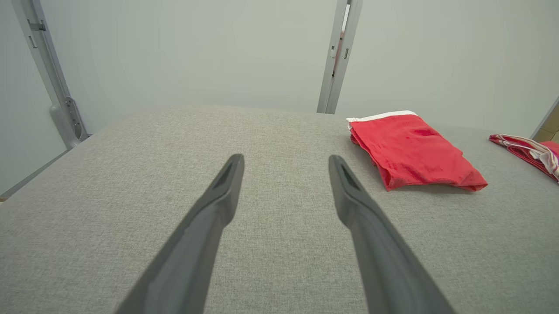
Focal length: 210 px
From the camera, how far is the point at <150, 91> (cm)? Answer in JSON.

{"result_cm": 80.7}

Estimate depth: the point at <448, 250>. Measure in cm. Answer in JSON.

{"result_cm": 22.8}

Measured from the camera, is the point at <502, 177> farther than the point at <396, 172>? Answer in JSON.

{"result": true}

Distance between the point at <499, 41> and the point at <150, 91> please
Measure in cm. Answer in JSON.

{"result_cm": 130.2}

